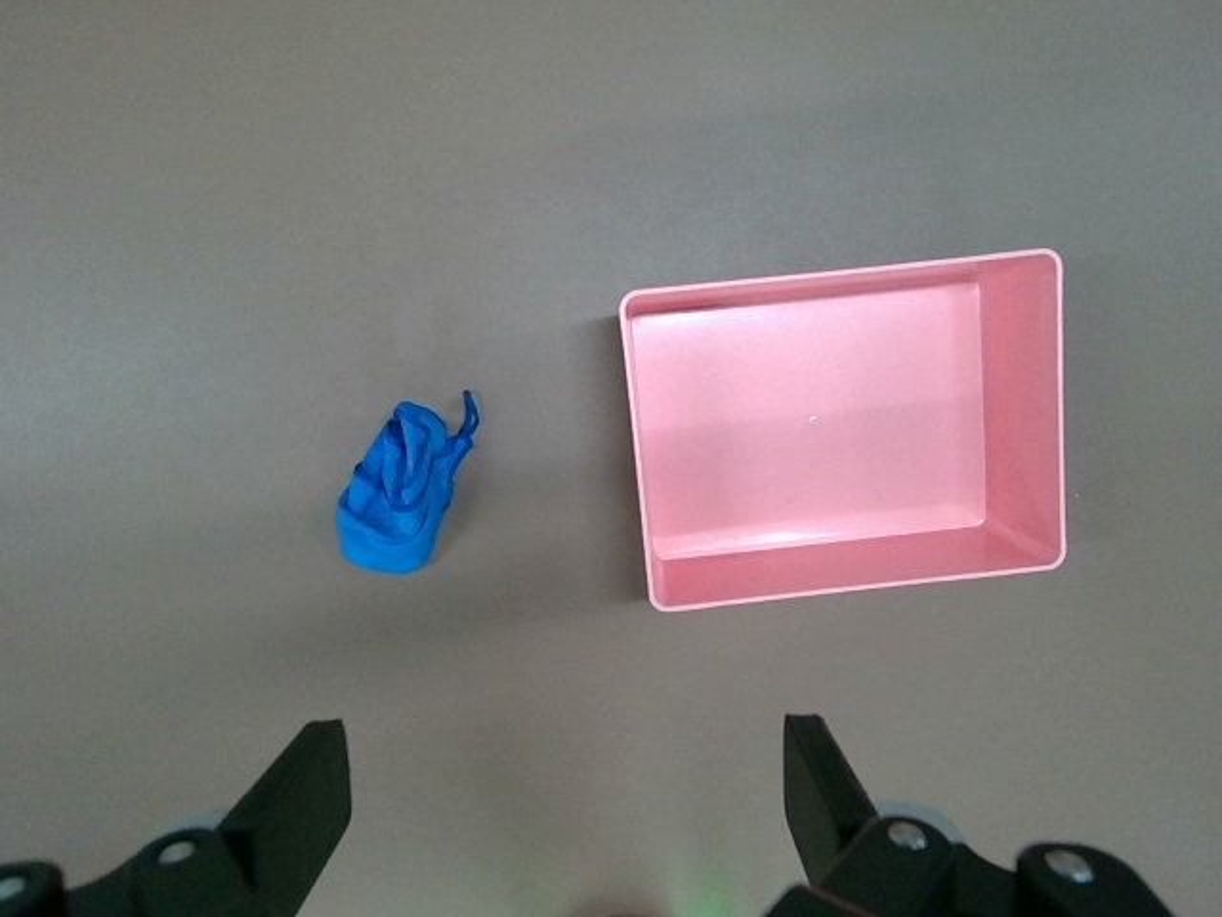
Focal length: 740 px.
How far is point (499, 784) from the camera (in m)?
0.693
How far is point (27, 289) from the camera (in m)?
0.618
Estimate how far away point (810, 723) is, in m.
0.141
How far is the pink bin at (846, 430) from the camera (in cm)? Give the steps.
Physical size ≈ 33.2 cm
Opposite edges: (636, 452), (1059, 409)
Size in pixels = sqrt((1059 - 636)^2 + (452 - 409)^2) = 425 px
Distance = focal length * physical size / size in pixels = 740 * 33.2 / 425 = 57.8 cm
